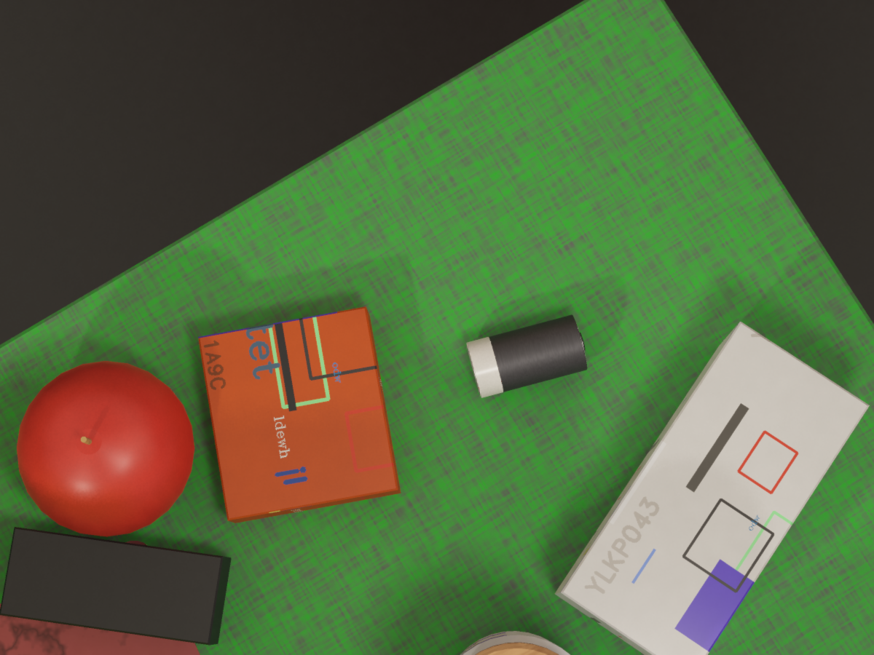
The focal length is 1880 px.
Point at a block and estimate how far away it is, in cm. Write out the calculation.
Location: (115, 586)
Edge pixels: (109, 630), (121, 542)
Size in pixels = √((121 - 109)² + (630 - 542)²) = 89 px
True size ≈ 3.9 cm
Distance = focal length × true size / size in pixels = 1880 × 3.9 / 89 = 82.4 cm
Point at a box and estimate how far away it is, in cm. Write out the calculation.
Location: (712, 498)
Edge pixels: (621, 638), (804, 362)
Size in pixels = √((804 - 621)² + (638 - 362)²) = 331 px
True size ≈ 13.7 cm
Distance = focal length × true size / size in pixels = 1880 × 13.7 / 331 = 77.8 cm
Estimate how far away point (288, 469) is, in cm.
83.1
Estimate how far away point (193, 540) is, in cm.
85.4
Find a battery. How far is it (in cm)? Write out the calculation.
Location: (527, 356)
Edge pixels: (472, 370), (583, 341)
Size in pixels = √((583 - 472)² + (370 - 341)²) = 115 px
True size ≈ 5.1 cm
Distance = focal length × true size / size in pixels = 1880 × 5.1 / 115 = 83.4 cm
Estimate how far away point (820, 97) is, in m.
1.734
